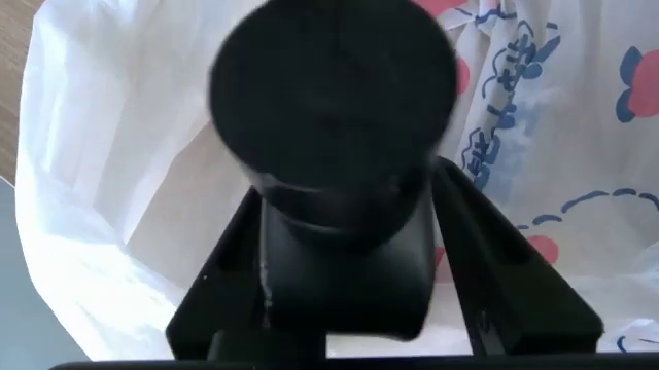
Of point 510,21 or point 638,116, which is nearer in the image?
point 638,116

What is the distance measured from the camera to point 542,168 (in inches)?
5.80

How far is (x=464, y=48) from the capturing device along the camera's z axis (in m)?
0.176

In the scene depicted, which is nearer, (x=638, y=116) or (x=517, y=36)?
(x=638, y=116)

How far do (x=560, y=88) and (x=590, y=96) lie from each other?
0.012 m

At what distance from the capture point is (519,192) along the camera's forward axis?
15.3cm

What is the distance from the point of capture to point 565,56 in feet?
0.481

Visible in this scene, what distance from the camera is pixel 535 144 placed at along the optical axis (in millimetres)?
150

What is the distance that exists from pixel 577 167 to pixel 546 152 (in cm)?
1.3

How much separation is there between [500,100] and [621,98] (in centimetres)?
4.5

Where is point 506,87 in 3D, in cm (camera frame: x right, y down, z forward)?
(8.8, -4.7, 16.3)

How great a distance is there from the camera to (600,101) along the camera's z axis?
13.6 cm

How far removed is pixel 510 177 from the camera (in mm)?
155

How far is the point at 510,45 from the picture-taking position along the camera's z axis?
163 mm

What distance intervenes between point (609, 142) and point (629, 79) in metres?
0.025

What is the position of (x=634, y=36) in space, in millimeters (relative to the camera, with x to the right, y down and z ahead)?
(119, -57, 128)
